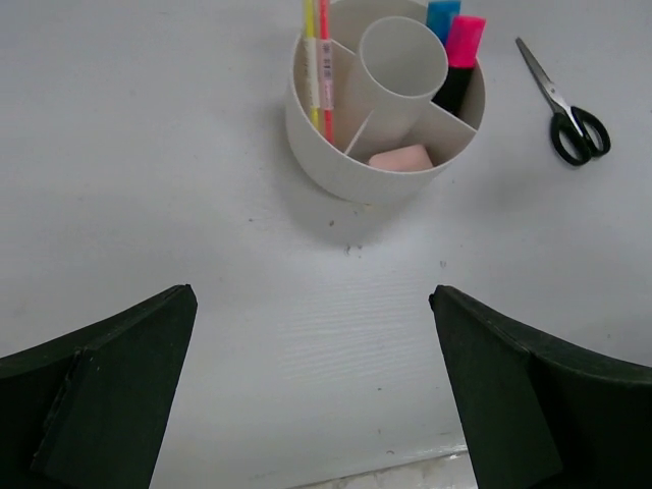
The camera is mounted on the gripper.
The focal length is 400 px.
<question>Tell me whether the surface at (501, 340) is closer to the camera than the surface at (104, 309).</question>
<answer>Yes</answer>
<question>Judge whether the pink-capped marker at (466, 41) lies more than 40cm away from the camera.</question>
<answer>No</answer>
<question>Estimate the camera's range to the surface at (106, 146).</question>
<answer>Around 33.1cm</answer>
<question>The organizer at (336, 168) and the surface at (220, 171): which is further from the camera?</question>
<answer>The surface at (220, 171)</answer>
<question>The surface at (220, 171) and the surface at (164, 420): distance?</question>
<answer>Around 25.6cm</answer>
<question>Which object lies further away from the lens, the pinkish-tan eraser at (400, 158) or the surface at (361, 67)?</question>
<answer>The pinkish-tan eraser at (400, 158)</answer>
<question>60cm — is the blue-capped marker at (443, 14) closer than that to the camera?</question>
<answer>Yes</answer>
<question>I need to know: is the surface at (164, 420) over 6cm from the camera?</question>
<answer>Yes</answer>
